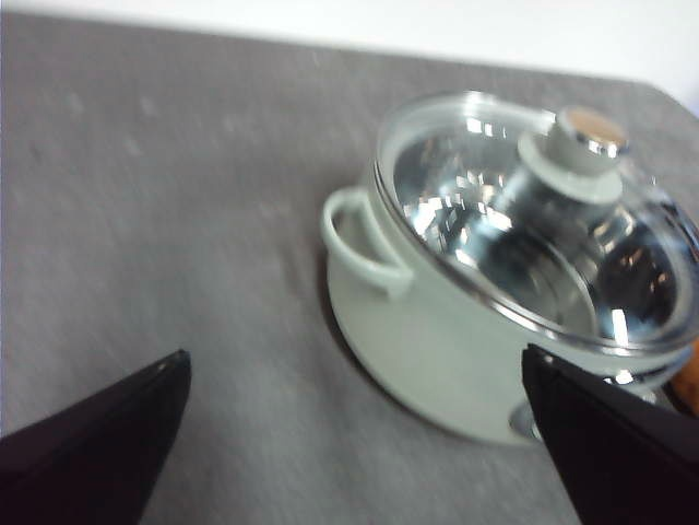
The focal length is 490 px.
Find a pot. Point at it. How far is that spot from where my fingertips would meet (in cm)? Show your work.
Where the fingertips would meet: at (357, 363), depth ≈ 13.3 cm
Pot: at (500, 229), depth ≈ 42.5 cm
Forward = object depth - fingertip depth = 42.5 - 13.3 = 29.2 cm
Right of the fingertips ≈ 12.2 cm
Down from the fingertips ≈ -5.6 cm
Straight-line distance = sqrt(forward^2 + right^2 + down^2) = sqrt(29.2^2 + 12.2^2 + (-5.6)^2) = 32.1 cm
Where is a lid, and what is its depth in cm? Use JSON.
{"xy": [585, 261], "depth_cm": 40.8}
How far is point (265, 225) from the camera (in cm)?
44.2
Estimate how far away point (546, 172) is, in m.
0.291
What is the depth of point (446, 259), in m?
0.263
